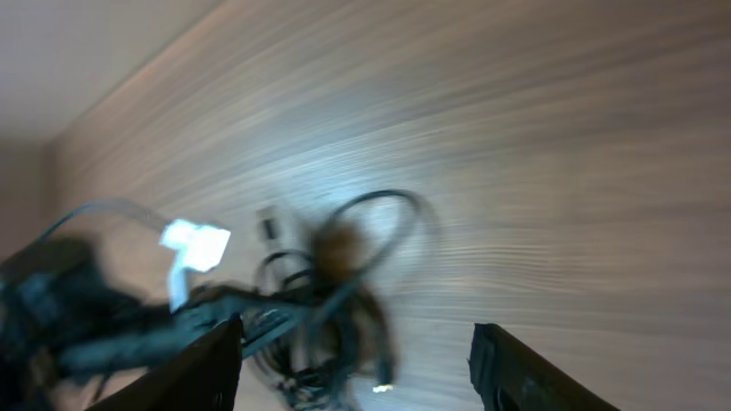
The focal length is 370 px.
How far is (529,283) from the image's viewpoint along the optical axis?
0.881ft

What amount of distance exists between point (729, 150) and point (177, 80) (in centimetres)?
60.5

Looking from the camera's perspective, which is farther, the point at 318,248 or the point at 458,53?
the point at 318,248

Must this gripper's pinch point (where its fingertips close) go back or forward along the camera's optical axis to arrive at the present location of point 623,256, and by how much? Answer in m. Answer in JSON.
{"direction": "forward", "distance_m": 0.141}

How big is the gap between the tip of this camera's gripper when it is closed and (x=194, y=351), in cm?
4.0

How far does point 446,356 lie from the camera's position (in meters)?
0.306

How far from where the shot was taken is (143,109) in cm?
60.8

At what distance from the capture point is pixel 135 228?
62.8cm

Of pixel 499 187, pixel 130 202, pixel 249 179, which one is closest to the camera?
pixel 499 187

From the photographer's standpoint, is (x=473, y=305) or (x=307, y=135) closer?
(x=473, y=305)

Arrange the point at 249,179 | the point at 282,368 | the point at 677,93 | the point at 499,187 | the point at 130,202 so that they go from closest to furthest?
the point at 677,93, the point at 499,187, the point at 282,368, the point at 249,179, the point at 130,202

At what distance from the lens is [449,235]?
30.4cm

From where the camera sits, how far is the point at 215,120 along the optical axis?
0.489 metres

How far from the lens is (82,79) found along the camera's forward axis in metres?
0.626

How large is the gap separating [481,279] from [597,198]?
0.100 m

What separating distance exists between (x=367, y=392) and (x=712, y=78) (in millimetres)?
349

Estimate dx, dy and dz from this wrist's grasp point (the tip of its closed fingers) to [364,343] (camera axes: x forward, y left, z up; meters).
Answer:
(0.259, -0.003, -0.097)

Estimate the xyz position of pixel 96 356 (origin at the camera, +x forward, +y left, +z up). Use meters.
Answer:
(0.290, 0.210, -0.120)

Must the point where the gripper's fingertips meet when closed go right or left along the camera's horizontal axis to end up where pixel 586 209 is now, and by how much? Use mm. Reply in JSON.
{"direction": "right", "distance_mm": 152}

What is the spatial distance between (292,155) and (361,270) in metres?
0.148

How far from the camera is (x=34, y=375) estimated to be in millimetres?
266

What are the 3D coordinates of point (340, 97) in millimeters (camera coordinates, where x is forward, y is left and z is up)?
(368, 21, 106)

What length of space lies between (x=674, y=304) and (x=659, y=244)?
3.6 centimetres

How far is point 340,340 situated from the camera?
1.164ft

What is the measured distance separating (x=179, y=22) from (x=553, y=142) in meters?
0.510

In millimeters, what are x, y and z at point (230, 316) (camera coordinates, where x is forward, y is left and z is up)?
(315, 112, -96)

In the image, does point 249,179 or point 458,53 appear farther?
point 249,179
